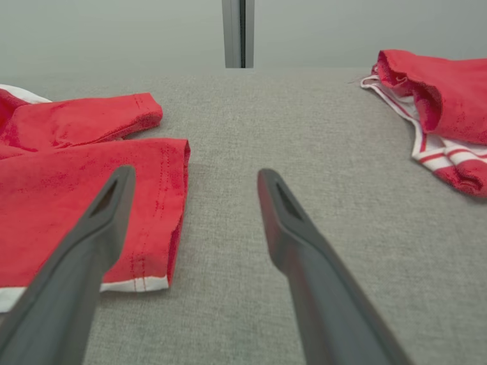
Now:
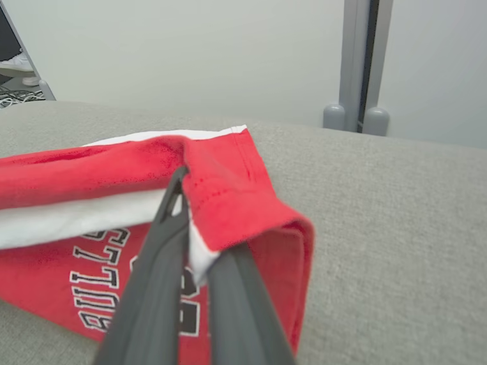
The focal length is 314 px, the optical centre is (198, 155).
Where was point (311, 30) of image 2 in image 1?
[198, 7]
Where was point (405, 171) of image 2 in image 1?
[272, 75]
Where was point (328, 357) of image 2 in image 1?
[238, 149]
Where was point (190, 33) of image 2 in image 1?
[92, 13]
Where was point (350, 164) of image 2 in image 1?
[237, 75]
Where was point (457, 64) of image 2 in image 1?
[303, 28]
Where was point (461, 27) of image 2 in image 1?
[302, 0]
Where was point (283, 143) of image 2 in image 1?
[189, 72]
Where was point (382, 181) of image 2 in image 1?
[259, 80]
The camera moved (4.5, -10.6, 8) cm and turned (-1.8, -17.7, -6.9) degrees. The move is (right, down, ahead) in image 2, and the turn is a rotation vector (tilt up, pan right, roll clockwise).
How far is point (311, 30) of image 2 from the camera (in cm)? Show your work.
Same point in image 1: (198, 7)
Lens distortion: small
Corrected for the turn = (198, 7) rotated by (1.8, 17.7, 6.9) degrees = (319, -7)
Parallax in y = -7 - 30 = -37 px
Pixels from centre = -7 - 155 = -162 px
Depth = (focal length · move down - pixels from centre · move ahead) / parallax = (314 · (-10.6) - (-162) · 8) / (-37) = (-3328.4 - (-1296)) / (-37) = -2032.4 / (-37) = 54.9 cm
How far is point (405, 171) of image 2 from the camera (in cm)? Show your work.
Same point in image 1: (272, 75)
Lens distortion: small
Corrected for the turn = (272, 75) rotated by (1.8, 17.7, 6.9) degrees = (399, 70)
Parallax in y = 70 - 171 = -101 px
Pixels from centre = 70 - 155 = -85 px
Depth = (focal length · move down - pixels from centre · move ahead) / parallax = (314 · (-10.6) - (-85) · 8) / (-101) = (-3328.4 - (-680)) / (-101) = -2648.4 / (-101) = 26.2 cm
